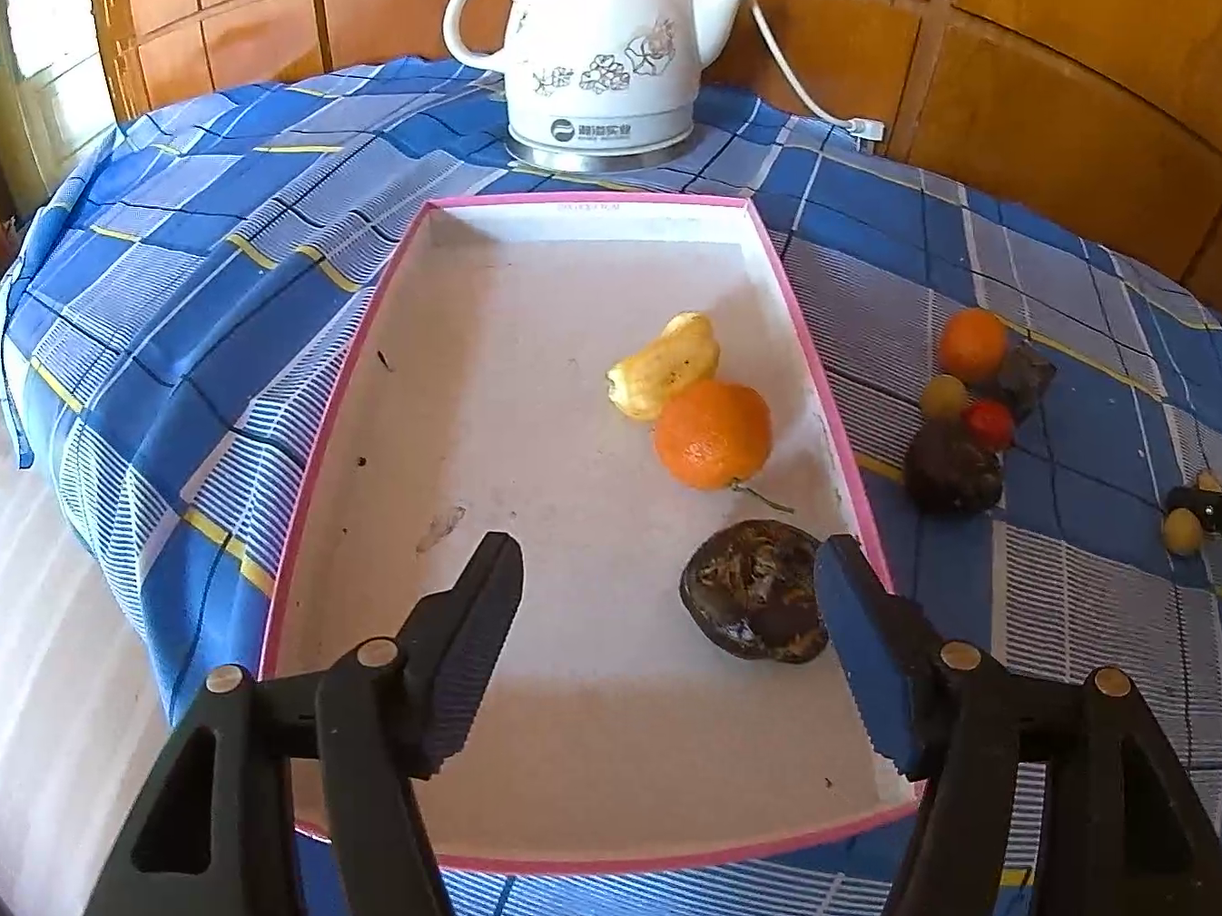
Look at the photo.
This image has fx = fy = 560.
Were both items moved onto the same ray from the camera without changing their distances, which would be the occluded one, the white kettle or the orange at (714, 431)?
the white kettle

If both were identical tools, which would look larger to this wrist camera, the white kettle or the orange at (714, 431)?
the orange

